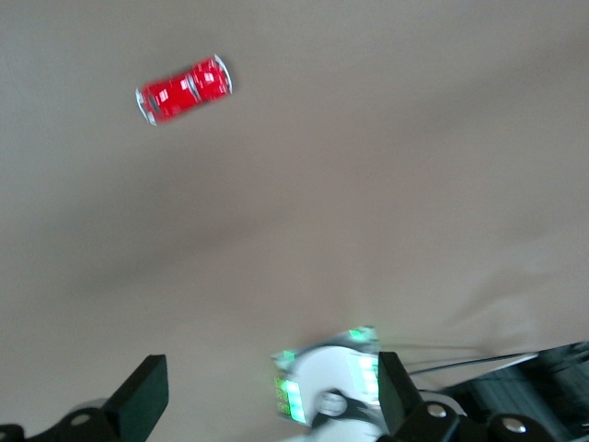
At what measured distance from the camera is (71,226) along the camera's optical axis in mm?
501

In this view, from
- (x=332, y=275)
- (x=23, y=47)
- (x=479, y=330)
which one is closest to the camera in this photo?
(x=23, y=47)

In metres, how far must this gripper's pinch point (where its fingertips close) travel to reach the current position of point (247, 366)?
0.56

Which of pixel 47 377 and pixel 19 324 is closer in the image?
pixel 19 324

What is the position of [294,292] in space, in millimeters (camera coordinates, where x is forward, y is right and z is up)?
(608, -4, -115)

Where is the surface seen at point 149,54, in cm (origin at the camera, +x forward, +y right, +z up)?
(41.3, -17.3, 19.9)

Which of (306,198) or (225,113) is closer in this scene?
(225,113)

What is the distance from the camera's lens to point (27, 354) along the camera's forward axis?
0.60 metres

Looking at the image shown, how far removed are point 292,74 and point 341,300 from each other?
0.38 meters

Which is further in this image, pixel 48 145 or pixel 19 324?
pixel 19 324

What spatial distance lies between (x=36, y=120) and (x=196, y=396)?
0.55m

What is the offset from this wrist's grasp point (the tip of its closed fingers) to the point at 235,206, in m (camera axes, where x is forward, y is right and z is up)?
(0.354, -0.080, 0.089)

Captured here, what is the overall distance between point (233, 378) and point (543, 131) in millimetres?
675

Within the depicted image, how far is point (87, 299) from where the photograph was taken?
1.845ft

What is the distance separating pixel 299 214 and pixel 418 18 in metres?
0.29

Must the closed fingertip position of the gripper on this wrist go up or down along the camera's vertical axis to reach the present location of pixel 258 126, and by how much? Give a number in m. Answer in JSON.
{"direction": "up", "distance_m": 0.192}

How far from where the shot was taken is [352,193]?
532mm

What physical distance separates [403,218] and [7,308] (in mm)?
636

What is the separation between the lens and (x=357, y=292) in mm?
626

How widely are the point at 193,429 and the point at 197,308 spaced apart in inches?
13.24

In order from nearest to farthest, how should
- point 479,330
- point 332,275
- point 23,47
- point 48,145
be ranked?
point 23,47
point 48,145
point 332,275
point 479,330

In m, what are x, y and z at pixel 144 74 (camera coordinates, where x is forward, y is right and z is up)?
(0.422, -0.182, 0.180)

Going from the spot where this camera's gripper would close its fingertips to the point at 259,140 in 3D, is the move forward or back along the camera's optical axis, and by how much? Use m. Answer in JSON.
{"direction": "forward", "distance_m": 0.314}

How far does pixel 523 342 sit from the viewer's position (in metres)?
0.75

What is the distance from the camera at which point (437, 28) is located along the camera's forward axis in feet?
1.44

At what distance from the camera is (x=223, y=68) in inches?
16.85

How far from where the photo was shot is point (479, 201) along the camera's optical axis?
56.7 centimetres
